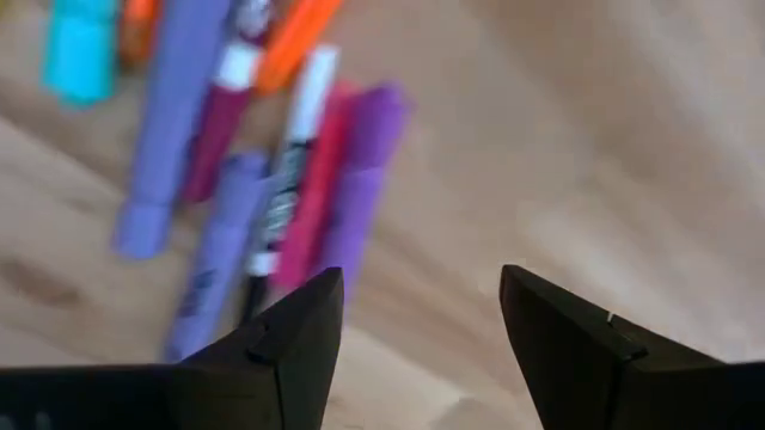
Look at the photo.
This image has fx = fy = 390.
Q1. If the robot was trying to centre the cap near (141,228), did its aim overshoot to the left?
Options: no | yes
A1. no

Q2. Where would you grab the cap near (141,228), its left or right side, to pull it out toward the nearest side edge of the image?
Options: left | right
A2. left

